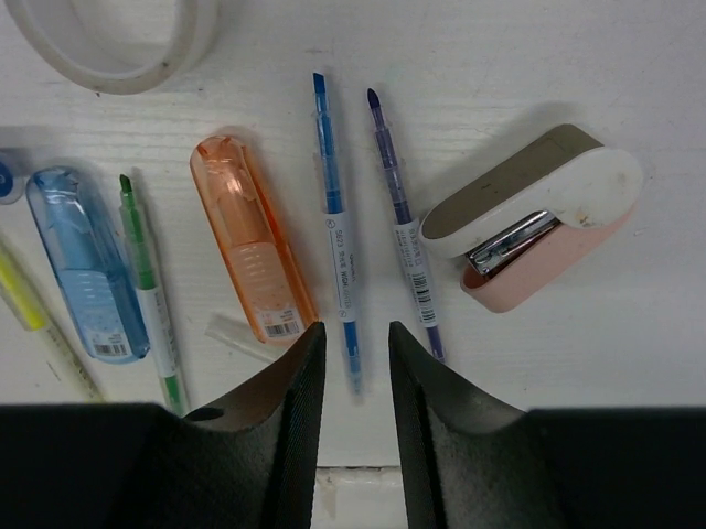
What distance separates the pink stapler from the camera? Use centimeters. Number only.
13.3
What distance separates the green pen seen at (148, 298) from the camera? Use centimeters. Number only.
17.2
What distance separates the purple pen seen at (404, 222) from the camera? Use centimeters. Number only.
15.4
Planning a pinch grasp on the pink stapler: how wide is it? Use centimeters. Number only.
5.5
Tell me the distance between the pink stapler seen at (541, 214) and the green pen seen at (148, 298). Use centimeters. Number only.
14.9
